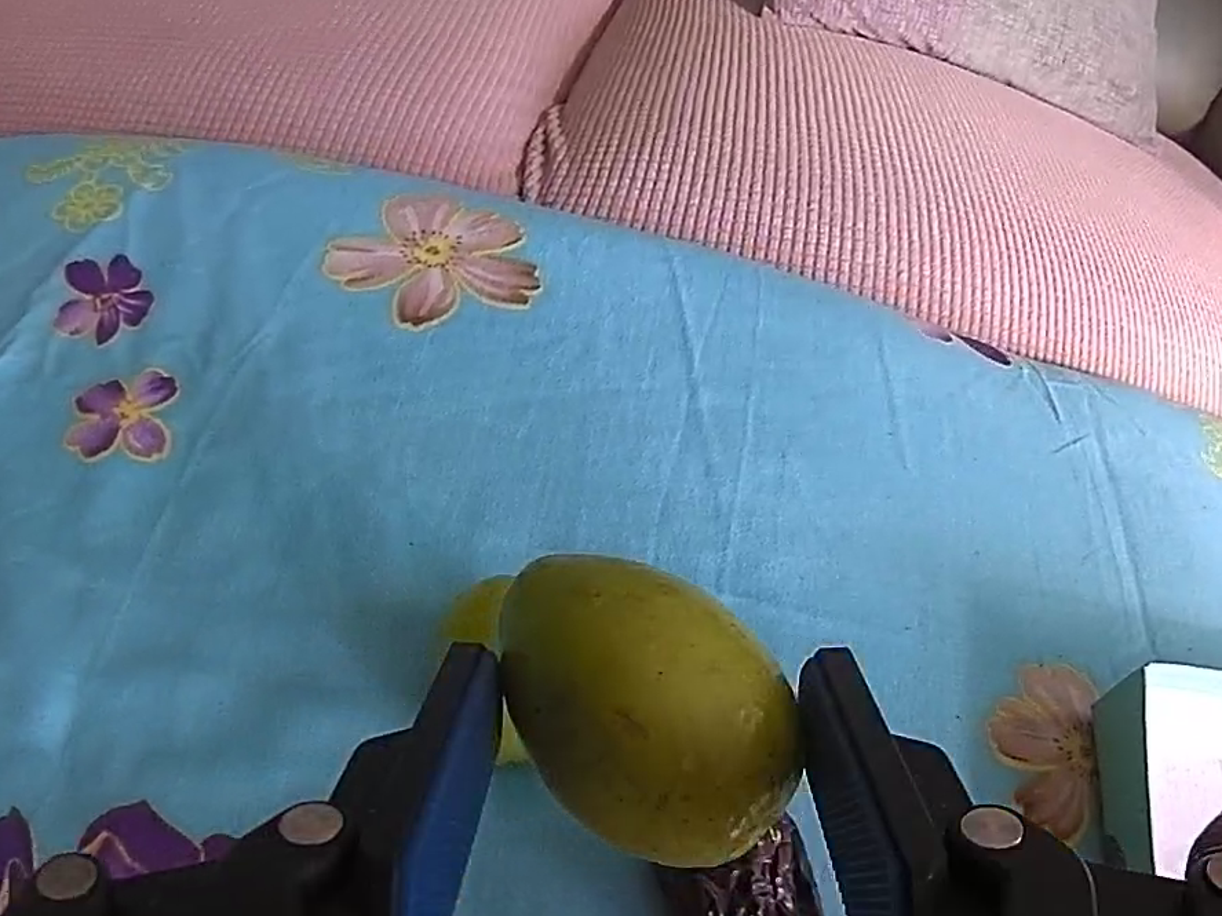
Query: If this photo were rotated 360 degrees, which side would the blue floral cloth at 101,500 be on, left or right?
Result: left
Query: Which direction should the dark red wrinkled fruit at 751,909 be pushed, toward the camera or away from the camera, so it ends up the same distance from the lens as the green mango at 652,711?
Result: toward the camera
